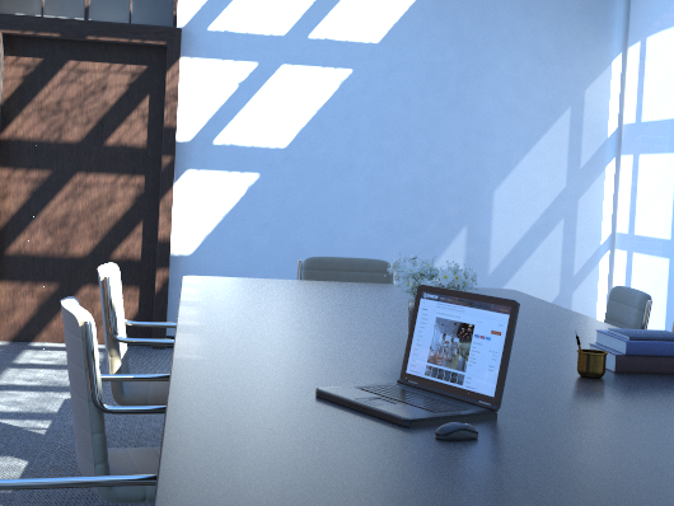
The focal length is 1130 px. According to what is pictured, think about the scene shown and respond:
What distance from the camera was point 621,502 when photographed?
6.56 feet

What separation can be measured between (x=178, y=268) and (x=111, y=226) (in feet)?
1.97

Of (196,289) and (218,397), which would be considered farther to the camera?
(196,289)

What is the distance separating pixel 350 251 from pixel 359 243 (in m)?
0.09

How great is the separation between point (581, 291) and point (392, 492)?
7.36 metres

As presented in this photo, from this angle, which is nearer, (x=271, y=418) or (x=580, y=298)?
(x=271, y=418)

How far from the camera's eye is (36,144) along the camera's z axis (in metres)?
8.56

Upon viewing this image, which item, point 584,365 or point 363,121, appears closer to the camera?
point 584,365

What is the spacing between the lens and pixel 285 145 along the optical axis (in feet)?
28.6

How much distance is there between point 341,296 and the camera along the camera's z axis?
5.30 m

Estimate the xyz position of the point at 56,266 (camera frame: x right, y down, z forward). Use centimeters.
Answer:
(-212, 10, 864)

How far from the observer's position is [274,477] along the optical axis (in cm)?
206

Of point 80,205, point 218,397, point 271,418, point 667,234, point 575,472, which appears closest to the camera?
point 575,472

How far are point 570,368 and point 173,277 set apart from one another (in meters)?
5.55

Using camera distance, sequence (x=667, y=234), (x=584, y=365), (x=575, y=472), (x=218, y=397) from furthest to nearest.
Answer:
(x=667, y=234), (x=584, y=365), (x=218, y=397), (x=575, y=472)

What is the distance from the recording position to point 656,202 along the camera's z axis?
822 cm

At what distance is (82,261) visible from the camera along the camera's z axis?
28.4ft

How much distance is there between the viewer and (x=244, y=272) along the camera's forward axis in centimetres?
876

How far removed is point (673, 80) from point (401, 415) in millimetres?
6122

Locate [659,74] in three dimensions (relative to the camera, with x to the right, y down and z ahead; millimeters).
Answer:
(2400, -1330, 8268)

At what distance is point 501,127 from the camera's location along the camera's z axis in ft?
29.3

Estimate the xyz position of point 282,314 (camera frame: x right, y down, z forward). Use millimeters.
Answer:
(-213, 244, 4496)

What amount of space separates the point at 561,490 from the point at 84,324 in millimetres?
1740
